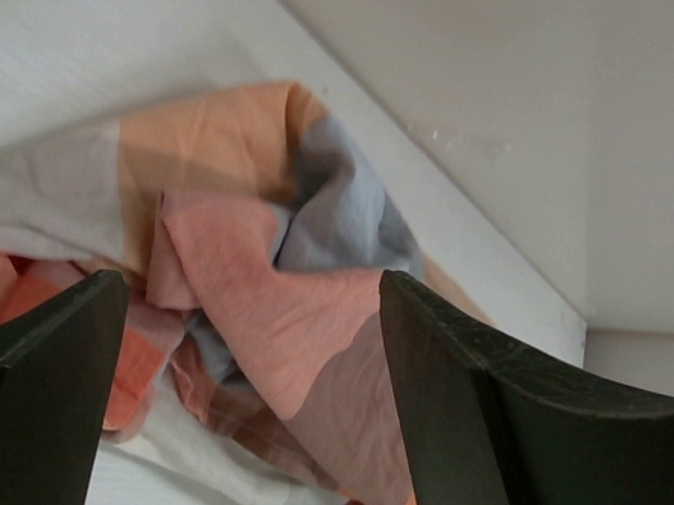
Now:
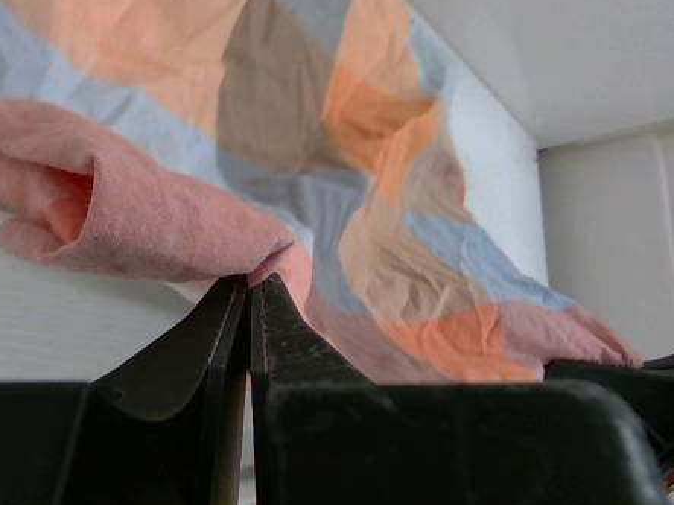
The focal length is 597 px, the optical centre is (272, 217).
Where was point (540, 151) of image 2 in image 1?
[589, 332]
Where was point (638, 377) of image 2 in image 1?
out of view
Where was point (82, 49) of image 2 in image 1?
hidden
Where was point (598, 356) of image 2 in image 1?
out of view
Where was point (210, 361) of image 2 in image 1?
on the gripper
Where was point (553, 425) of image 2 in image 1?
on the gripper
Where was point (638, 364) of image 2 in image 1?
out of view
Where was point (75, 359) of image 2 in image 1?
out of view
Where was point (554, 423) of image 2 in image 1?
on the gripper
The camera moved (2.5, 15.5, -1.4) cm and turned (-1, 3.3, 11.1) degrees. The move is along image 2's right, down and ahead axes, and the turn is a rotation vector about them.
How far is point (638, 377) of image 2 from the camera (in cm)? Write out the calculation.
In image 1: out of view, so can't triangulate
Depth by eye ~ 36.8 cm
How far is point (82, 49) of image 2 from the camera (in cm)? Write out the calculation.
In image 1: hidden, so can't triangulate
Depth by eye ~ 24.3 cm
